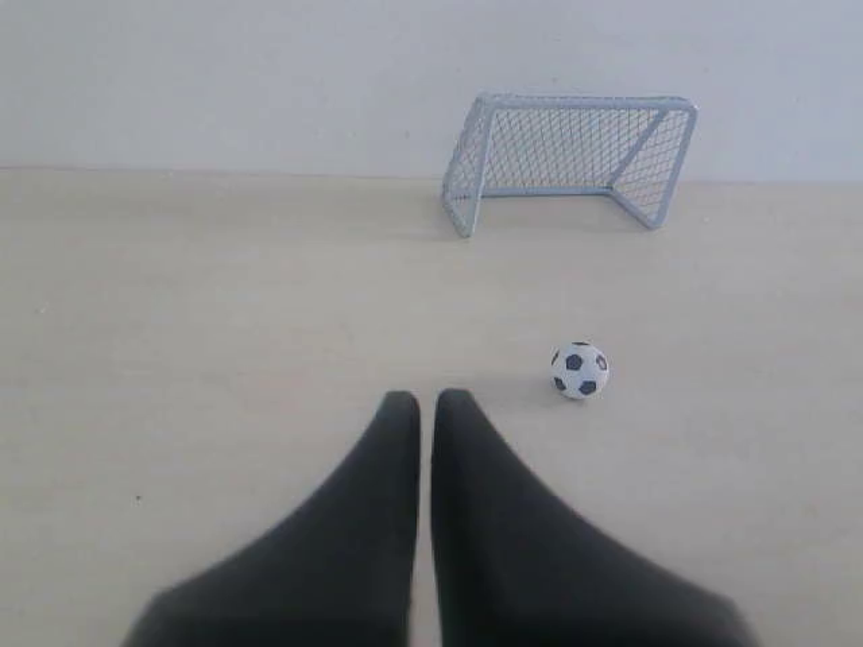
The separation between the fingertips and the soccer ball measures 29.7 cm.
